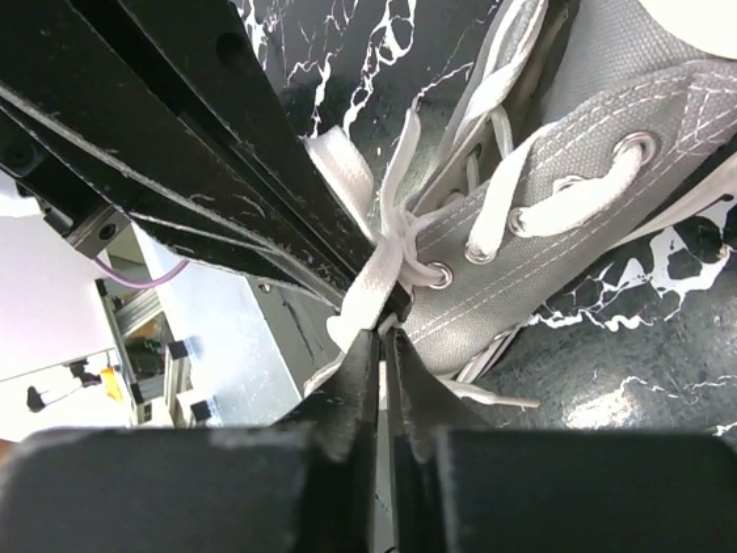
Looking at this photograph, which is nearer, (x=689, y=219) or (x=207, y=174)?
(x=207, y=174)

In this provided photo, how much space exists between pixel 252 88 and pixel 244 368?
1.610ft

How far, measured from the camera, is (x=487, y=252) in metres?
0.141

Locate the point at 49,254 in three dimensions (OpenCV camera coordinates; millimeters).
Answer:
(-1318, -90, 2156)

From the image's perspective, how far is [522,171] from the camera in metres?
0.124

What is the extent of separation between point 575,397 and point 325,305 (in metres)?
0.199

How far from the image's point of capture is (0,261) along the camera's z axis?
6.675ft

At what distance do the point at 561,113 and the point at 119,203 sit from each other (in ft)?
0.384

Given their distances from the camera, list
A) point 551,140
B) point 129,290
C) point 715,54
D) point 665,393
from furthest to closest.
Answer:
point 129,290 > point 665,393 > point 551,140 > point 715,54

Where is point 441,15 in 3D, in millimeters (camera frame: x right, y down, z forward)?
(30, -109, 210)

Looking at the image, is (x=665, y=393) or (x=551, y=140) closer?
(x=551, y=140)

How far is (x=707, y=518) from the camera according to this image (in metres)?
0.030

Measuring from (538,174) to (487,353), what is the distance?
4.52 inches

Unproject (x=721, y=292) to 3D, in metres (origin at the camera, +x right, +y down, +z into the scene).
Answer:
(0.104, 0.005, 0.146)

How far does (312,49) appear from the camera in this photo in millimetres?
300

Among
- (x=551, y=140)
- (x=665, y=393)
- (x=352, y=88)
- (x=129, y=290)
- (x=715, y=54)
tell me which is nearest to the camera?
(x=715, y=54)

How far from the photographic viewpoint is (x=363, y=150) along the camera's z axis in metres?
0.281

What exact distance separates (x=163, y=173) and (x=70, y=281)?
2410mm

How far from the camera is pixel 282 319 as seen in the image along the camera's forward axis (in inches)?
17.00

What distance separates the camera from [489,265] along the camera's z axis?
145 mm

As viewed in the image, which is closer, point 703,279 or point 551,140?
point 551,140

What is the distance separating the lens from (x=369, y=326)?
0.138 m

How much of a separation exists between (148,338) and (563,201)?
12.206ft
